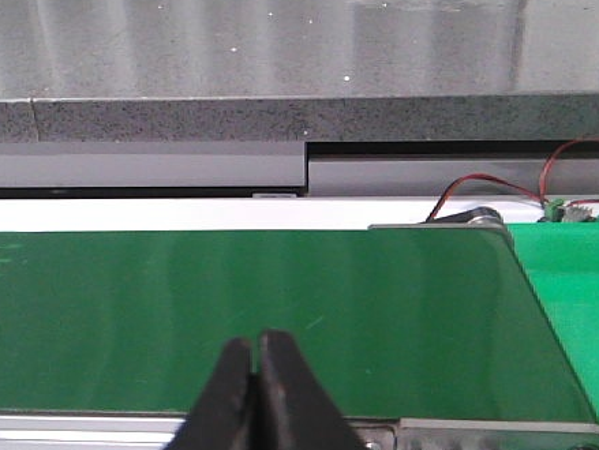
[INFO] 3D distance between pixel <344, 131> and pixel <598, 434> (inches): 13
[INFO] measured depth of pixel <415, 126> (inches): 21
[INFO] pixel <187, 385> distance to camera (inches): 11
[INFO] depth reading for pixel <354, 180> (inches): 23
